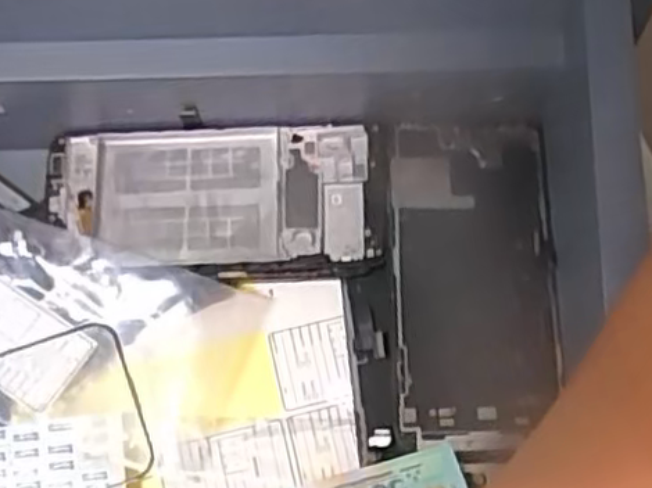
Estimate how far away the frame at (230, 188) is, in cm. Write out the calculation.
Edges: (47, 204), (367, 193)
Physical size ~ 14.7 cm
Size in pixels = sqrt((367 - 47)**2 + (204 - 193)**2) = 320 px
Focal length ~ 830 px
Distance = focal length * physical size / size in pixels = 830 * 14.7 / 320 = 38.1 cm
